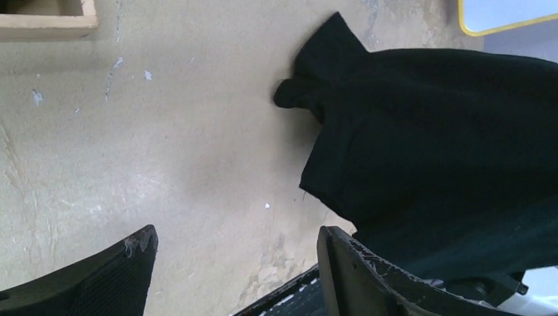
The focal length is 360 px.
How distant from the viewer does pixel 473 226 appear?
0.22m

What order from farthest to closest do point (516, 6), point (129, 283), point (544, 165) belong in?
point (516, 6) > point (544, 165) > point (129, 283)

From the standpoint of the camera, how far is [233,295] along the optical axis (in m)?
0.34

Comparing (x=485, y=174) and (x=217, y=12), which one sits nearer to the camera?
(x=485, y=174)

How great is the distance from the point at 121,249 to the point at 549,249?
23.1 cm

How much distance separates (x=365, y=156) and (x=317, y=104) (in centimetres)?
5.7

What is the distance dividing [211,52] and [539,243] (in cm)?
25.3

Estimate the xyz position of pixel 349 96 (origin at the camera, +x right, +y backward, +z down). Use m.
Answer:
(0.052, -0.273, -0.046)

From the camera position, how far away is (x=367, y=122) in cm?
26.2

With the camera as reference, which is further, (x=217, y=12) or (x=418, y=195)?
(x=217, y=12)

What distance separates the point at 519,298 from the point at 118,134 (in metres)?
0.46

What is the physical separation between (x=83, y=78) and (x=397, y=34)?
37.4cm

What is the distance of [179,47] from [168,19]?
0.067ft

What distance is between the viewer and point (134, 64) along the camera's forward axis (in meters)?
0.24

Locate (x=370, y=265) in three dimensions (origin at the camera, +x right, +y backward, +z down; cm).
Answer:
(2.6, -10.2, 3.1)

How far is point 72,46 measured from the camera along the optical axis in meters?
0.21

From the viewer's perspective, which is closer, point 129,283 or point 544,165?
point 129,283

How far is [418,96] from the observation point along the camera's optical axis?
250 mm

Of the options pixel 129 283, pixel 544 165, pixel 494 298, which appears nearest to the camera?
pixel 129 283

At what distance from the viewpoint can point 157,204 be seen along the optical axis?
268 millimetres

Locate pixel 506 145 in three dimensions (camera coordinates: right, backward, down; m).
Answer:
(0.136, -0.219, -0.007)

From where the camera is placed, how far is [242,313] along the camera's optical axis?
346mm

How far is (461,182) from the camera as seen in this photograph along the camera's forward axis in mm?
234
